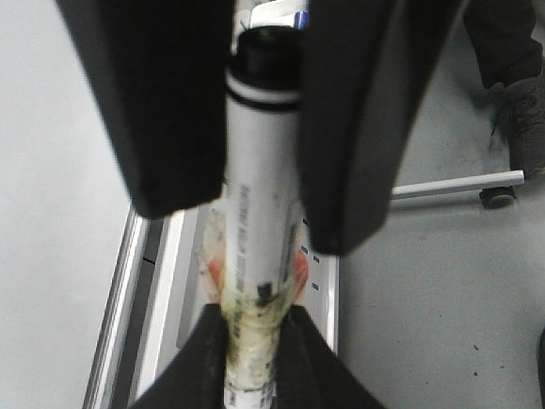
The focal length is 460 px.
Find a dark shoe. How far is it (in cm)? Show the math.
Position in the image: (532, 96)
Endpoints: (530, 78), (530, 178)
Size in pixels = 178 - 78 = 100 px
Real size ≈ 19.9 cm
Depth = focal length * real size / size in pixels = 460 * 19.9 / 100 = 91.5 cm
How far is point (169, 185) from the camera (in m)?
0.078
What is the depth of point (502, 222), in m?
0.982
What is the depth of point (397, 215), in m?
1.098
